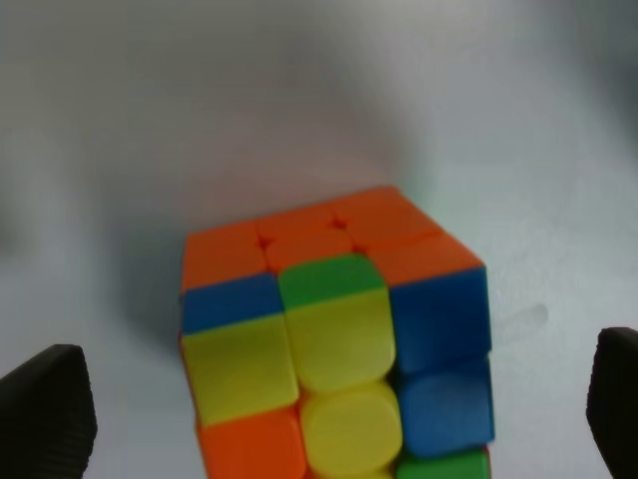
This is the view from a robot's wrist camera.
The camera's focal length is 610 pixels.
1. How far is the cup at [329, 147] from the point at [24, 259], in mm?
no cup in this image
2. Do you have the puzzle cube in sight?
yes
